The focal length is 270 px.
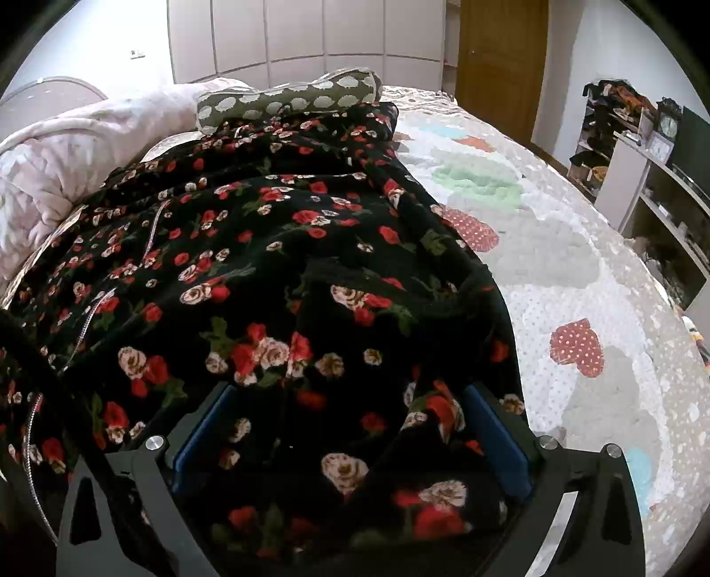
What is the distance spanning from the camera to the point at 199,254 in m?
0.160

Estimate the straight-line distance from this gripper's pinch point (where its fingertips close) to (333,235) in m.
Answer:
0.076

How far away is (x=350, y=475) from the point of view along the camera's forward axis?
0.270 feet

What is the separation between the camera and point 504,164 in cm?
29.9

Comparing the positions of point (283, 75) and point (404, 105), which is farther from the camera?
point (283, 75)

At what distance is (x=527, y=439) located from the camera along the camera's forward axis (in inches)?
2.44

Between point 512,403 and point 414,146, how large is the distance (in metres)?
0.353

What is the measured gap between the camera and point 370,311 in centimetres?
11.7

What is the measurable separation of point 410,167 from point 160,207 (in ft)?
0.867

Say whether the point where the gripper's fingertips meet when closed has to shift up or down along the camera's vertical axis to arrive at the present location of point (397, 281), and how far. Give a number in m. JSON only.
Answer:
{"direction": "up", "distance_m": 0.048}

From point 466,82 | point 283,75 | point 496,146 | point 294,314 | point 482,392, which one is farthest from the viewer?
point 466,82

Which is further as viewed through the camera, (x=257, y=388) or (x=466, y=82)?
(x=466, y=82)

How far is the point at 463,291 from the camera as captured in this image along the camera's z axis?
0.117m

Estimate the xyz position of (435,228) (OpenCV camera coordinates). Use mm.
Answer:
(48, -43, 146)

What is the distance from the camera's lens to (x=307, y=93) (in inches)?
17.57

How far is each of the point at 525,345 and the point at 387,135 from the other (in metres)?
0.242

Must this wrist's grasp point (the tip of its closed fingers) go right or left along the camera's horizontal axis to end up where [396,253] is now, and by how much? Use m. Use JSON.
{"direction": "right", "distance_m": 0.024}

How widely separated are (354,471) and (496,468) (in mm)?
49

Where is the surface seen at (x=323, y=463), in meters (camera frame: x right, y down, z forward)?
(-0.010, 0.056, 0.085)

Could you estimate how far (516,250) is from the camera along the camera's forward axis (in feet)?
0.585

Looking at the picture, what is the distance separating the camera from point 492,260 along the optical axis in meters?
0.170

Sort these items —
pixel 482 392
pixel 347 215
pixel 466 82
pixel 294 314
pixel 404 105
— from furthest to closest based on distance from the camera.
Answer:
pixel 466 82, pixel 404 105, pixel 347 215, pixel 294 314, pixel 482 392

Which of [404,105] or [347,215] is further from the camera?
[404,105]

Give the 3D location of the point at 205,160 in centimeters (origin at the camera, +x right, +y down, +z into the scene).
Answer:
(-15.0, -14.8, 22.2)

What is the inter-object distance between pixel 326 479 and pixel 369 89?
64.9cm

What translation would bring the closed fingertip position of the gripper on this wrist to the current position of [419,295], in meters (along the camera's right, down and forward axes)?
(0.032, -0.041, 0.004)

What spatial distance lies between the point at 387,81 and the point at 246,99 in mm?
1741
